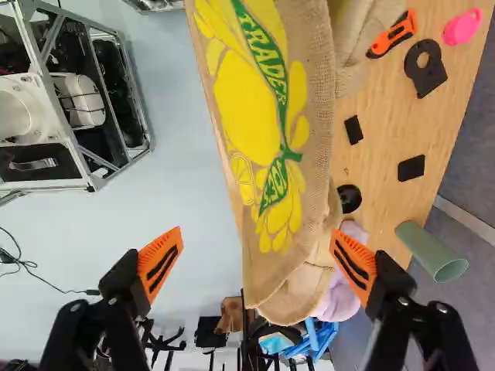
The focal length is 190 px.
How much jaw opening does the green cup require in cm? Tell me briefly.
7.8 centimeters
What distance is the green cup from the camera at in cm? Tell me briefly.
It's 44.8 centimeters away.
